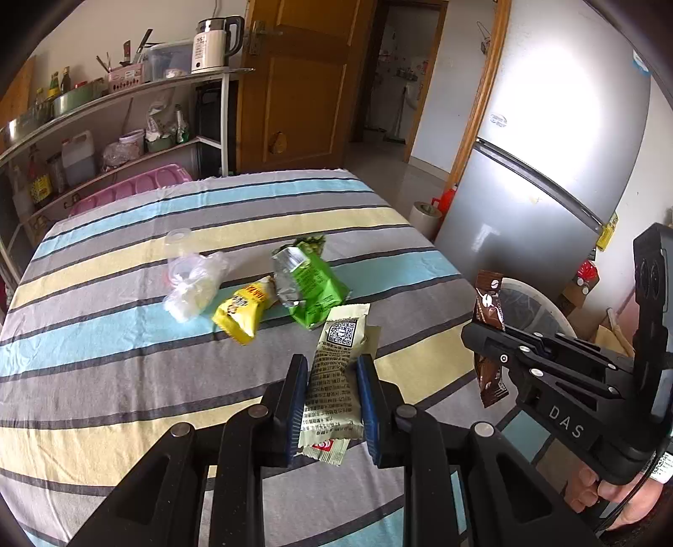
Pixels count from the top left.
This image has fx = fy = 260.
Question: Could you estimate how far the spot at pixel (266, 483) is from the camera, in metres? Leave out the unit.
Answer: 0.117

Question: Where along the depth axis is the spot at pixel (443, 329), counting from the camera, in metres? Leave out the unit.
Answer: 0.217

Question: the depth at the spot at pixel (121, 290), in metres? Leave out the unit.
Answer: 0.188

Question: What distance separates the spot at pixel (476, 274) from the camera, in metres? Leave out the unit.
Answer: 0.794

